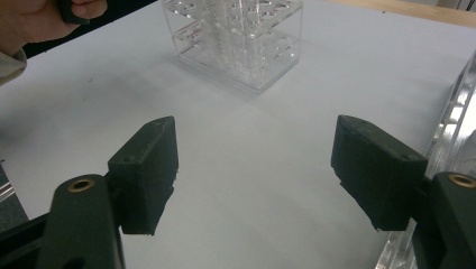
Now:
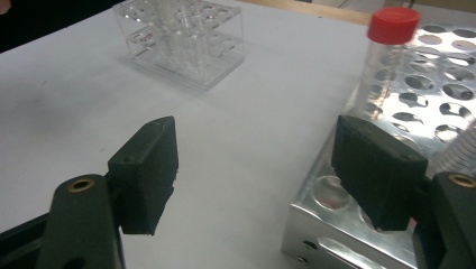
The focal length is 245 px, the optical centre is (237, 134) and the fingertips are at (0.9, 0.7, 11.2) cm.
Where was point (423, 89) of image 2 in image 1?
out of view
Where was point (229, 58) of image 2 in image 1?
[284, 59]
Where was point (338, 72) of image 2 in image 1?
[410, 78]
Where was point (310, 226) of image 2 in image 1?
out of view
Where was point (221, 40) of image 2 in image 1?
[276, 39]
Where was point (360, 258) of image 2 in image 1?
out of view
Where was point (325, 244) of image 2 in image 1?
out of view
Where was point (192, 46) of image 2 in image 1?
[245, 45]
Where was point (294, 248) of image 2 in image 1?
out of view
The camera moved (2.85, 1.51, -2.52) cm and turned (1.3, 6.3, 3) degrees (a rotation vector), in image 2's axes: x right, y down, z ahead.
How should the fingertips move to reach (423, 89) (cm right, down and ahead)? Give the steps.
Match in image 1: out of view, so can't triangulate
Depth ≈ 17.1 cm
Right of the camera = (x − centre x) × depth ÷ focal length = (423 − 237) × 17.1 ÷ 245 = 13.0 cm
Down from the camera = (y − centre y) × depth ÷ focal length = (89 − 134) × 17.1 ÷ 245 = -3.1 cm
From the fingertips = (right, down, depth) − fingertips = (13.0, -3.1, 17.1) − (0.9, 0.7, 11.2) = (12.1, -3.8, 5.9) cm
Between the fingers? no
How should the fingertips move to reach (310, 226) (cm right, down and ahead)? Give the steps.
Match in image 1: out of view, so can't triangulate
Depth ≈ 12.6 cm
Right of the camera = (x − centre x) × depth ÷ focal length = (310 − 237) × 12.6 ÷ 245 = 3.8 cm
Down from the camera = (y − centre y) × depth ÷ focal length = (226 − 134) × 12.6 ÷ 245 = 4.7 cm
From the fingertips = (right, down, depth) − fingertips = (3.8, 4.7, 12.6) − (0.9, 0.7, 11.2) = (2.9, 4.0, 1.4) cm
Between the fingers? no
